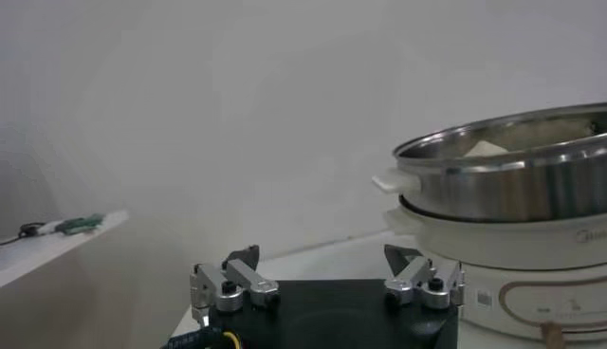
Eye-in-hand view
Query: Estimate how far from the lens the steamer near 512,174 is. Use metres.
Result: 0.307 metres
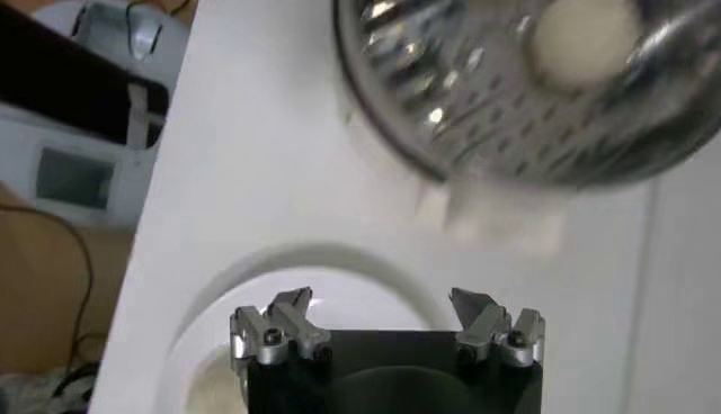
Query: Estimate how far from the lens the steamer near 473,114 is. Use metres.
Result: 0.298 metres
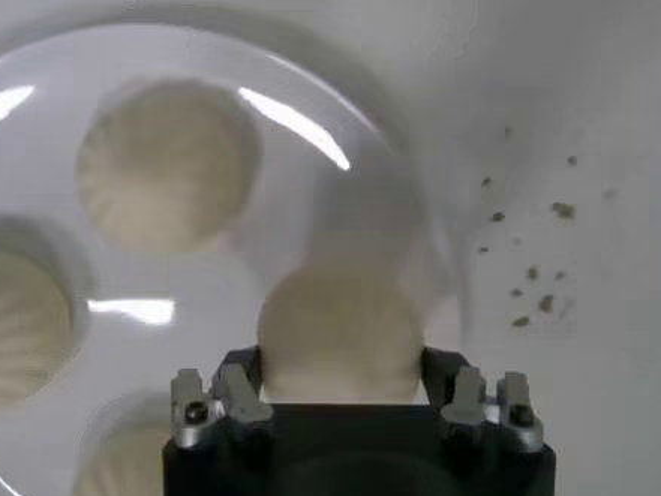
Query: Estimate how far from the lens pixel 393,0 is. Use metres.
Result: 0.279 metres
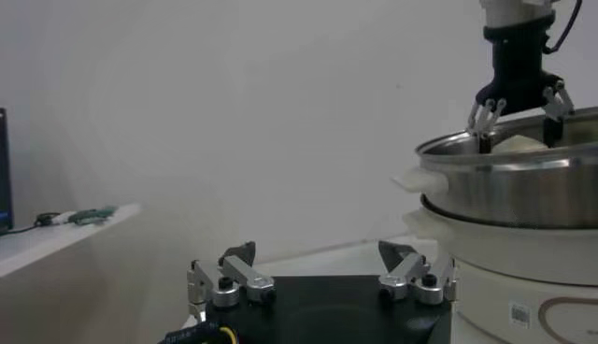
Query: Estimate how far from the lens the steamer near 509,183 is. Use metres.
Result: 0.289 metres
